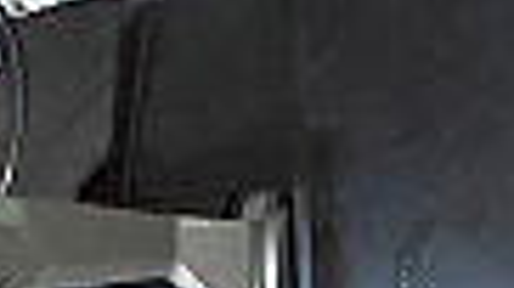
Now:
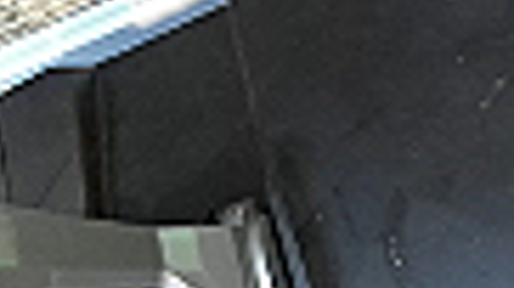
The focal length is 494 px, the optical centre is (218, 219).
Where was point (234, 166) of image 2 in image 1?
[266, 143]
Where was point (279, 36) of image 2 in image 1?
[346, 19]
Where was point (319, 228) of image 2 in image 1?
[335, 233]
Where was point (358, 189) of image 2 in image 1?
[386, 202]
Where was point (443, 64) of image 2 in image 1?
[509, 95]
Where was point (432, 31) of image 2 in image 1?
[507, 55]
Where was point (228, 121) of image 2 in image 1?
[271, 94]
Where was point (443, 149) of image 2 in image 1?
[483, 184]
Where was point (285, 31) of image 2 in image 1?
[353, 14]
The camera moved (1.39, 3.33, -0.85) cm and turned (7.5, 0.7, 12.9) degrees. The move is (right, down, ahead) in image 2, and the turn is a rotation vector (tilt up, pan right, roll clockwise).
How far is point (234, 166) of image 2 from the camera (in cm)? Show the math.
Same point in image 1: (266, 143)
Lens distortion: small
With the camera's turn undone = (266, 143) rotated by (-7.5, -0.7, -12.9) degrees = (249, 200)
Shift in y = 200 − 166 = 34 px
Pixels from centre = 200 − 219 = -19 px
Depth = (focal length × move down − pixels from centre × move ahead) / shift = (494 × 3.33 − (-19) × (-0.85)) / 34 = (1645.02 − 16.15) / 34 = 1628.87 / 34 = 47.9 cm
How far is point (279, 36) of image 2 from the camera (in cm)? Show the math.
Same point in image 1: (346, 19)
Lens distortion: small
With the camera's turn undone = (346, 19) rotated by (-7.5, -0.7, -12.9) degrees = (295, 69)
Shift in y = 69 − 36 = 33 px
Pixels from centre = 69 − 219 = -150 px
Depth = (focal length × move down − pixels from centre × move ahead) / shift = (494 × 3.33 − (-150) × (-0.85)) / 33 = (1645.02 − 127.5) / 33 = 1517.52 / 33 = 46.0 cm
